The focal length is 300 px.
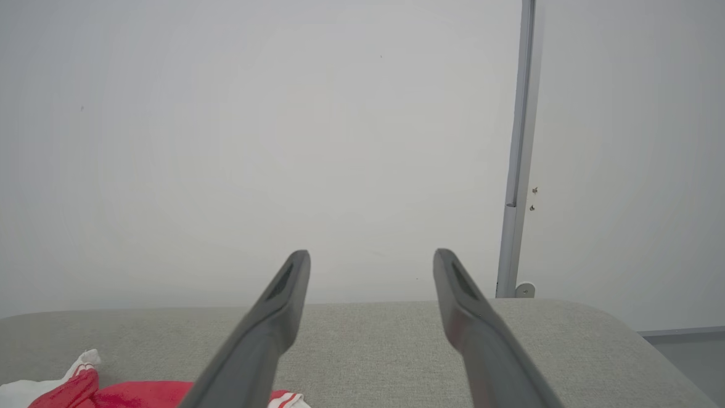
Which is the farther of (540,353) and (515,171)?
(515,171)

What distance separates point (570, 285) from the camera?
71.0cm

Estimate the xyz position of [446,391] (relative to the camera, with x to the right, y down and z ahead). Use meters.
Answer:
(0.086, 0.191, 0.291)

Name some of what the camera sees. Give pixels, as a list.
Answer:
- grey rail [516,139]

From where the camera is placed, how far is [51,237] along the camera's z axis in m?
0.622

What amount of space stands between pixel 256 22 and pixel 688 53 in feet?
2.745

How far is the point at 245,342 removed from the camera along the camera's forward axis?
6.8 cm

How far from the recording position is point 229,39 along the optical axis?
536 mm

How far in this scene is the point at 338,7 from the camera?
1.713 ft

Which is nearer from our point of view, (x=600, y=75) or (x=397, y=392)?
(x=397, y=392)

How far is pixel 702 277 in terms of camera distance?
700 mm

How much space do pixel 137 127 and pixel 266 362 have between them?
0.659 meters

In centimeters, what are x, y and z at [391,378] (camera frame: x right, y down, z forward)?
(3.1, 18.8, 31.0)

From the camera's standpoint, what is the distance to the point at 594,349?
349 mm

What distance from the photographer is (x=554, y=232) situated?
678mm

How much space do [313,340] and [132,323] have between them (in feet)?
1.010

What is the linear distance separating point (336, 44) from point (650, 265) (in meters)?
0.866

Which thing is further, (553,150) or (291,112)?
(553,150)
